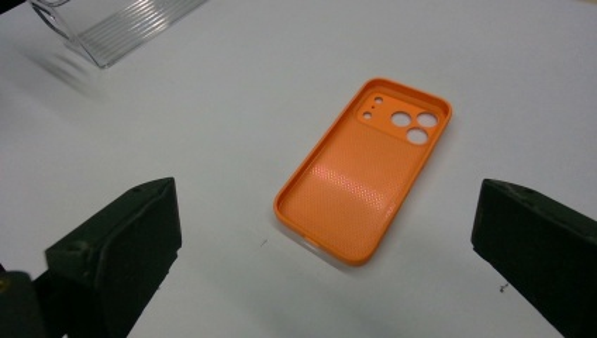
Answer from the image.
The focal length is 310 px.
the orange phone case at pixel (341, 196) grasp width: 7.6 cm
